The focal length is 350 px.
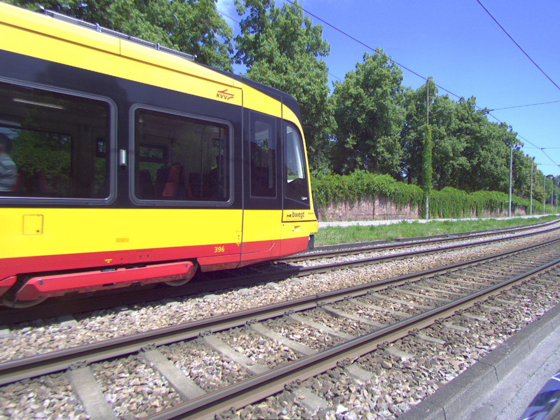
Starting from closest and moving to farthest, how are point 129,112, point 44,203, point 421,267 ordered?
point 44,203 → point 129,112 → point 421,267

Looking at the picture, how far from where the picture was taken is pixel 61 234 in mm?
3992

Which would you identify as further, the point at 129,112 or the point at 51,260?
the point at 129,112

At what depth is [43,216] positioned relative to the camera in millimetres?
3877

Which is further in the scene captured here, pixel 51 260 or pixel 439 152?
pixel 439 152

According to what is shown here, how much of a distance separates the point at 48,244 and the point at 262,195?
302cm

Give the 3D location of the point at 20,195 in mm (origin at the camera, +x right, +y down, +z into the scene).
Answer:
(-2757, -145, 3717)

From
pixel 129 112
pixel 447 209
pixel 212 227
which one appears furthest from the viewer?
pixel 447 209

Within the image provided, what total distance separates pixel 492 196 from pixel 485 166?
388 centimetres

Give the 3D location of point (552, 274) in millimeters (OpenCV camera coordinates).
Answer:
(6225, 1409, 7875)

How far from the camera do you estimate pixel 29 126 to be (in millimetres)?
5770

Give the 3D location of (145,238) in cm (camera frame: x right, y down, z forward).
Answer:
(-175, 36, 455)

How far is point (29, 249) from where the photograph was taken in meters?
3.81

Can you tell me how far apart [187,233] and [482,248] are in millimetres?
11524

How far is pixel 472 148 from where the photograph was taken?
45829mm

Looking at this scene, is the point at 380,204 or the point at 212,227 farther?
the point at 380,204

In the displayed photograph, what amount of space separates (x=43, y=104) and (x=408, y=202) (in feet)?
95.6

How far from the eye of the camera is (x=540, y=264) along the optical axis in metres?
9.47

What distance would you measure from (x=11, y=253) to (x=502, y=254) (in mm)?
11950

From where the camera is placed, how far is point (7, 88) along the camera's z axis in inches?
142

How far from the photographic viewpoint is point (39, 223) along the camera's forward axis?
387cm

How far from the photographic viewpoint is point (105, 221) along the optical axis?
430 cm

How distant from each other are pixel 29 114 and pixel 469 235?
1992 cm
